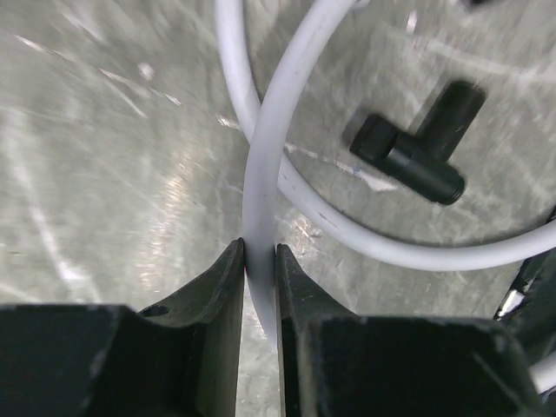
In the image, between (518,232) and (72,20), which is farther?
(518,232)

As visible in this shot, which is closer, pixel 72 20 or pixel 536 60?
pixel 72 20

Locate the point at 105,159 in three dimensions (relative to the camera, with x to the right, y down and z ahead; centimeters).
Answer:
(-9.2, -2.8, 18.2)

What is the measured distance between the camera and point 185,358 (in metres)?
0.052

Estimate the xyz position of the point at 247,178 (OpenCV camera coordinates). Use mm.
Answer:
(-13, -14, 146)

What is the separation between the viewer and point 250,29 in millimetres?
175

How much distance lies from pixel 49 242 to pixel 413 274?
0.217m

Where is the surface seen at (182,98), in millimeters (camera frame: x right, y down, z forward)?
(-50, -59, 179)

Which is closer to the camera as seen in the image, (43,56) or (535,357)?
(43,56)

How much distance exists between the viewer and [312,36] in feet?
0.433

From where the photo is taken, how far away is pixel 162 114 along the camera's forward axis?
18.0cm

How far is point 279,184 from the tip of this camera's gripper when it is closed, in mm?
49

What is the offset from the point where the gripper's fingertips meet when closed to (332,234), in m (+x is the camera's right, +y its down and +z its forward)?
(0.037, -0.004, 0.042)

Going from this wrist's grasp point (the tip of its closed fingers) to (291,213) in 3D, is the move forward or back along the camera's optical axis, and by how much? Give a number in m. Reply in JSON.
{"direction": "forward", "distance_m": 0.049}

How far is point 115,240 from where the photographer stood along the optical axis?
0.192 metres

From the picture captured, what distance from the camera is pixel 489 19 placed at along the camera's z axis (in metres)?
0.184

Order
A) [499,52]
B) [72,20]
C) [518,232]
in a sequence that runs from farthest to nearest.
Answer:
[518,232] > [499,52] > [72,20]

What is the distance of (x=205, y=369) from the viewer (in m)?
0.065

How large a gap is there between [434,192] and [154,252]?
0.160m

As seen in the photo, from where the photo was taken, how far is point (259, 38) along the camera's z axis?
17.6 cm

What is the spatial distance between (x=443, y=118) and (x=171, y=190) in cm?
15.2

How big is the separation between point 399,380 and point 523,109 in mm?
226

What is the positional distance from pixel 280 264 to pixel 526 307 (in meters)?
0.205

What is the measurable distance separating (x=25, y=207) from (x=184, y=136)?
9.5 cm

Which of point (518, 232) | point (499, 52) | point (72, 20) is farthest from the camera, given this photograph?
point (518, 232)

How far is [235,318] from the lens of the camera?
0.359 ft

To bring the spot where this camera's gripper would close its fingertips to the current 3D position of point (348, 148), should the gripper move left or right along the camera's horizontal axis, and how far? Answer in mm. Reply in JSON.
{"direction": "right", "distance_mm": 47}
